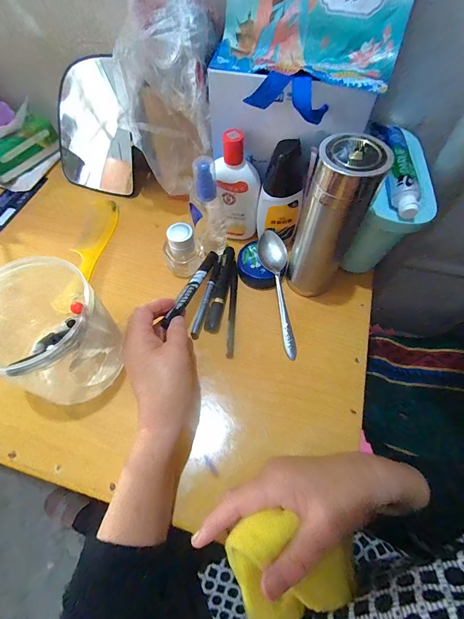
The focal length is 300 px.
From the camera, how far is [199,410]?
1.079ft

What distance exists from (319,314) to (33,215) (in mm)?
476

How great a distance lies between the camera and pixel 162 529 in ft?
0.832

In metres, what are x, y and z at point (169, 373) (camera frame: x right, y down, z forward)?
(-0.058, 0.059, 0.276)

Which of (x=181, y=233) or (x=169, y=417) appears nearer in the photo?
(x=169, y=417)

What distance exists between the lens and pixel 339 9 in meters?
0.279

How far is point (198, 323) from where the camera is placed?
373 millimetres

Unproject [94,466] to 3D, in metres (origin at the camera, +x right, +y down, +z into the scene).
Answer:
(-0.140, 0.160, 0.301)

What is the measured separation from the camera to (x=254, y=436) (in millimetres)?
322

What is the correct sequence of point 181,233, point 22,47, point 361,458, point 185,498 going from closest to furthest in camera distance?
point 361,458 < point 185,498 < point 181,233 < point 22,47

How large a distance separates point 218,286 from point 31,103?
454 millimetres

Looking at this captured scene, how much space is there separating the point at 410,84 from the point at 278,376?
1.295 ft

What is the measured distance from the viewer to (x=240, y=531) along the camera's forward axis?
21.2 cm

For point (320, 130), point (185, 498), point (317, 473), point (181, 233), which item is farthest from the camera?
point (181, 233)

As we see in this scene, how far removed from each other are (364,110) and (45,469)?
1.596 ft

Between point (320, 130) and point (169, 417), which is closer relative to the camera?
point (169, 417)

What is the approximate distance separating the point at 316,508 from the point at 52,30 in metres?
0.645

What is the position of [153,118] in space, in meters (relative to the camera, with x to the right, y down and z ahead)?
(-0.099, -0.241, 0.373)

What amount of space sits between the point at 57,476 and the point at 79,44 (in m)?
0.553

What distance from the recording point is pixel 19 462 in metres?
0.302

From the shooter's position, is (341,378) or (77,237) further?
(77,237)

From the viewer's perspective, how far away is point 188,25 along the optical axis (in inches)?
11.53

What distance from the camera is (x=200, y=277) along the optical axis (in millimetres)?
385
